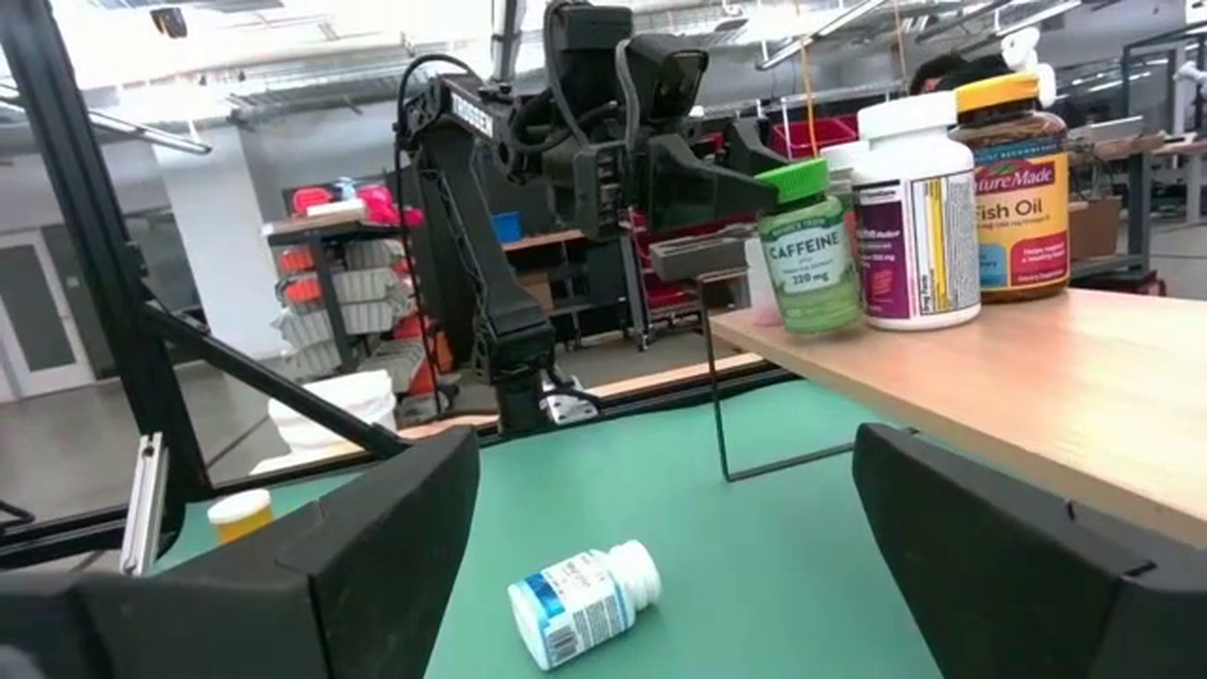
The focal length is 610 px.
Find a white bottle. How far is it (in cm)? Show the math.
Position in the image: (579, 600)
Opposite edges: (568, 560), (606, 638)
Span in pixels = sqrt((606 - 568)**2 + (638 - 560)**2) = 87 px
Physical span ~ 4.9 cm
Distance from the camera = focal length * physical span / span in pixels = 610 * 4.9 / 87 = 34.4 cm
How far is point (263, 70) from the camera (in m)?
4.504
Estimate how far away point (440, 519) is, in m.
0.088
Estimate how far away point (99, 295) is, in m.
0.580
